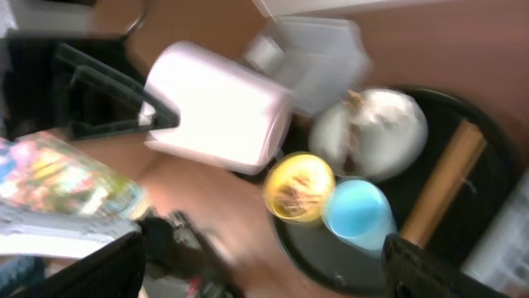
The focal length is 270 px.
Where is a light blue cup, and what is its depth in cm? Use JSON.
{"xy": [359, 220], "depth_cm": 33.0}
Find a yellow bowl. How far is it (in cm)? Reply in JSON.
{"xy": [300, 162], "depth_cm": 49.9}
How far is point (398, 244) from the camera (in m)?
0.08
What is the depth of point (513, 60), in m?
0.41
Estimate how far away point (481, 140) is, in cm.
36.6
